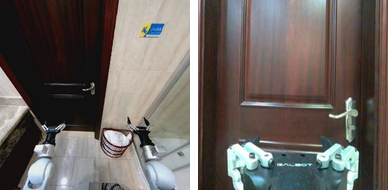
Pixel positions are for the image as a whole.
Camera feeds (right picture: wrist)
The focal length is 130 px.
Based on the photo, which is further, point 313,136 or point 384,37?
point 313,136

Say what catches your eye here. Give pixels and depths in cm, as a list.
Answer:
- dark wooden door (286, 59): 59.1 cm

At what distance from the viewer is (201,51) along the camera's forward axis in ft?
1.63

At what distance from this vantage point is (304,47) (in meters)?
0.59

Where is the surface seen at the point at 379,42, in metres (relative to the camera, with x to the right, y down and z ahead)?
(0.312, -0.143, 0.486)

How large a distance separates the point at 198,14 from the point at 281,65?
0.37 metres

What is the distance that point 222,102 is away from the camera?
589mm

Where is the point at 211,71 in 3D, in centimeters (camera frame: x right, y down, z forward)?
(-35.9, -7.9, 54.0)

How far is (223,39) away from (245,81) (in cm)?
18.7

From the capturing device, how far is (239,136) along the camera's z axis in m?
0.58

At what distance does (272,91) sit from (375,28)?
0.45 metres

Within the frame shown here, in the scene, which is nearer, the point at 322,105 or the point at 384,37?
the point at 384,37

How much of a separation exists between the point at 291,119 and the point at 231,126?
0.29 meters

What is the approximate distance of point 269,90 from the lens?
0.59m

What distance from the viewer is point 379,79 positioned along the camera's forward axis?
0.48 meters

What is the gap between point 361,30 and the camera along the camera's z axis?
0.58 m

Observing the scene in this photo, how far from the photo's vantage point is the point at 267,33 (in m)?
0.60

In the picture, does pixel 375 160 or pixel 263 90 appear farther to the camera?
pixel 263 90
